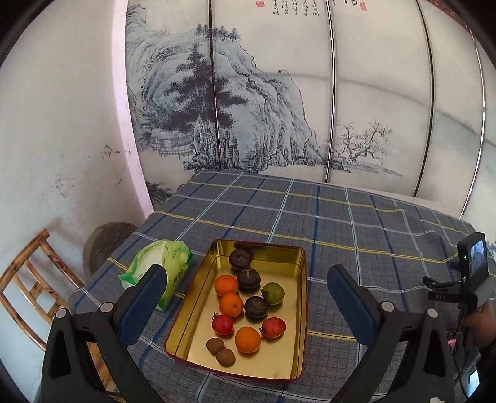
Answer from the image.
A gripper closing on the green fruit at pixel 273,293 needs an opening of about 0.035 m.
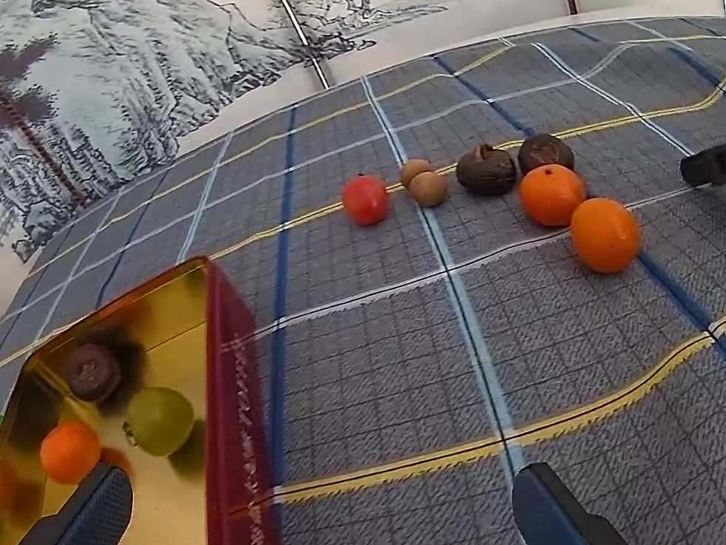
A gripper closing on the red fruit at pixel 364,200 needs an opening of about 0.031 m.
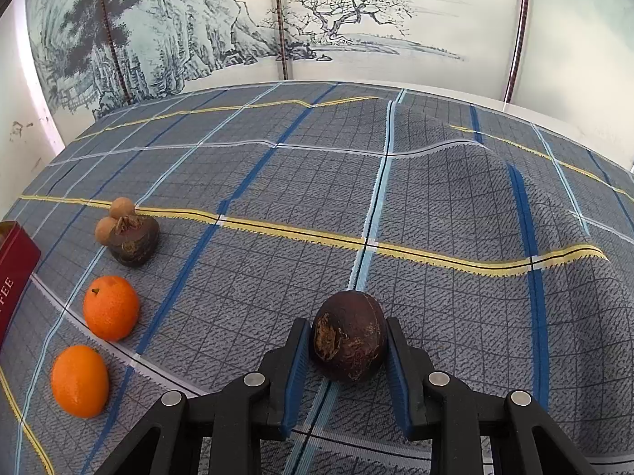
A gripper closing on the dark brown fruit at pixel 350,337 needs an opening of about 0.029 m.
